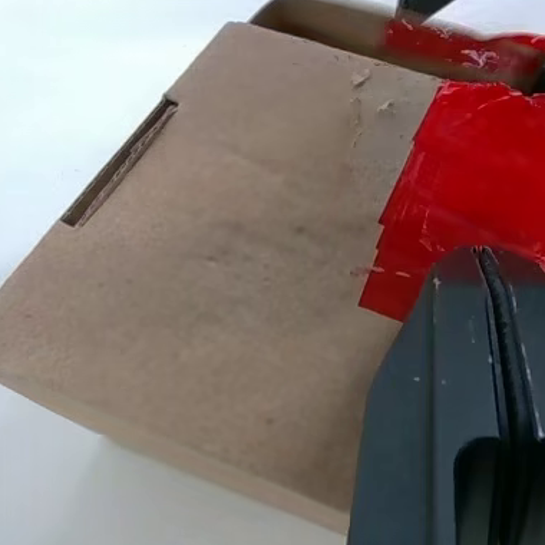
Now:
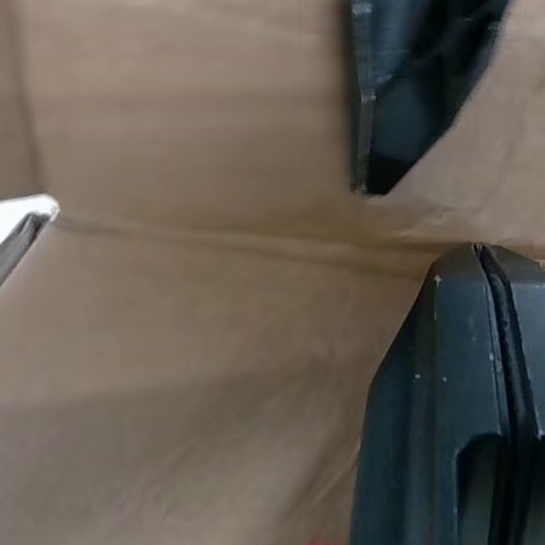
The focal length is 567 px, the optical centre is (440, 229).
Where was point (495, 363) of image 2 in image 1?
on the gripper
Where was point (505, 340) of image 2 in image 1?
on the gripper
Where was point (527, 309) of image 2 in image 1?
on the gripper
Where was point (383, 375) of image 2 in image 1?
on the gripper
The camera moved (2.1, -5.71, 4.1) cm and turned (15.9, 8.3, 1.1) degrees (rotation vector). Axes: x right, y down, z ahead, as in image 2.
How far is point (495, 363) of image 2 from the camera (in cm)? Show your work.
In image 1: it moves with the camera, so can't triangulate
Depth ≈ 6.5 cm
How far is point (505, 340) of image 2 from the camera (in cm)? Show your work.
In image 1: it moves with the camera, so can't triangulate
Depth ≈ 6.7 cm
